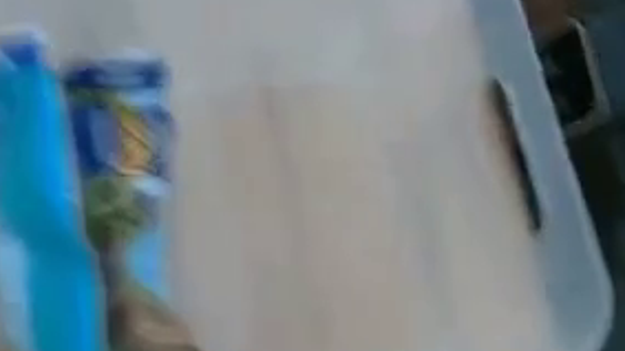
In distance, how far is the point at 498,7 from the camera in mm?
249

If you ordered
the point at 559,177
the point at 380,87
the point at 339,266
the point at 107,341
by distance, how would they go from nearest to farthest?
the point at 107,341, the point at 559,177, the point at 339,266, the point at 380,87

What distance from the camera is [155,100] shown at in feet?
0.79

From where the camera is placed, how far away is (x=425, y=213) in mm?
308

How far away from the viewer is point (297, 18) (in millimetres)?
312

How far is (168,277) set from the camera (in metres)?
0.25

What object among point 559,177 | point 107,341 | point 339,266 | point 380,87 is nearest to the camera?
point 107,341

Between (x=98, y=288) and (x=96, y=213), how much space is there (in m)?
0.02

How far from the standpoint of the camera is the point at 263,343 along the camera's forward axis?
261 millimetres

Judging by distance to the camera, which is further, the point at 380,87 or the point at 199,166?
the point at 380,87

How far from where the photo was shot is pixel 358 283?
285 mm

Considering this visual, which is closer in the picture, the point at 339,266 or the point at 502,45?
the point at 502,45

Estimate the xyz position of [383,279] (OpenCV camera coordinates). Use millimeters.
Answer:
(27, 42, 290)

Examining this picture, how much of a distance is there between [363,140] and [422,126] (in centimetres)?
3.0

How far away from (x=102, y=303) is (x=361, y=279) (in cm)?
11.4

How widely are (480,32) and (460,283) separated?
12.0 cm

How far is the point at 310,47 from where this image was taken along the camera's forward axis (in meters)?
0.31

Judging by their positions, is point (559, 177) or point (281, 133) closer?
point (559, 177)

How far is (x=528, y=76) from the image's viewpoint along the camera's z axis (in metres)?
0.25

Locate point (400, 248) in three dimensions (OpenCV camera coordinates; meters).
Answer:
(0.035, 0.030, 0.298)

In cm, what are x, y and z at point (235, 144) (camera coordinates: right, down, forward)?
(-3.1, -1.2, 28.1)

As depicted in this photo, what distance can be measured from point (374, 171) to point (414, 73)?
5.2cm

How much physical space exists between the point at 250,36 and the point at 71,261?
13.5 cm
